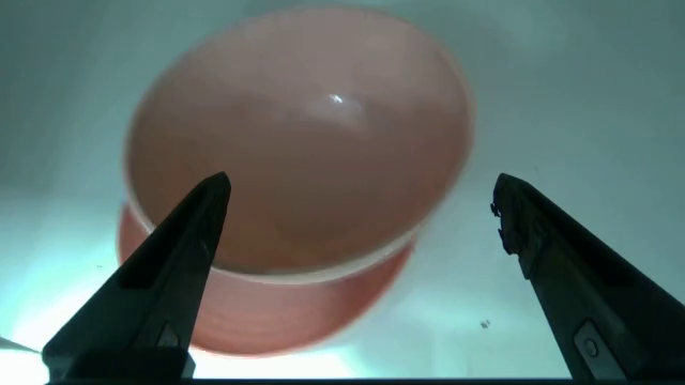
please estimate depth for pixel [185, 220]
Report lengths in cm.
9.3 cm
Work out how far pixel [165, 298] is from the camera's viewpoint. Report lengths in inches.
2.9 in
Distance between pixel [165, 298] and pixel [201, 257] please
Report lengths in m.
0.022 m
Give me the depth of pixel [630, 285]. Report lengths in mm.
74 mm
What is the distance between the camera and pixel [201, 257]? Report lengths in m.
0.095 m
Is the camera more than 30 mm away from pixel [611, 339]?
yep
